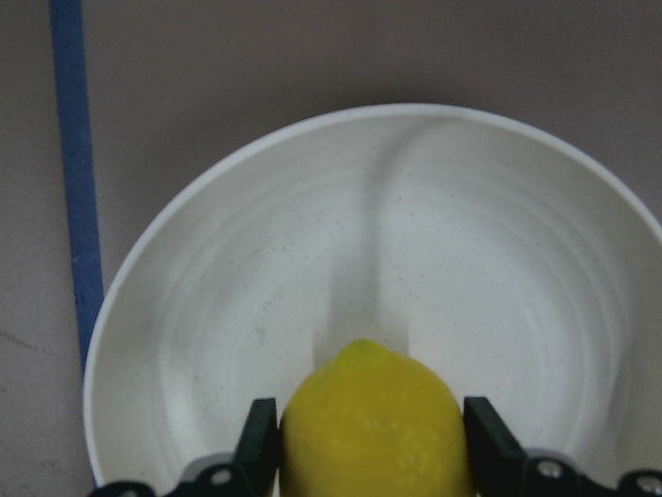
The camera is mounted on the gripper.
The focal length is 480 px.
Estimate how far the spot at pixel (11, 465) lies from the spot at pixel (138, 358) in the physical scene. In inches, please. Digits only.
3.1
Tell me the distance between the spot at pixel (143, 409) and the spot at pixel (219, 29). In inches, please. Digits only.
5.0
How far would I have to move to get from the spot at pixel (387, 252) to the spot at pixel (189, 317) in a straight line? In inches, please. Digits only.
2.8
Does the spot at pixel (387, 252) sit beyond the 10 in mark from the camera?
no
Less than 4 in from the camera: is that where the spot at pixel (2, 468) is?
no
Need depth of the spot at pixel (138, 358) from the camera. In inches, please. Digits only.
6.2
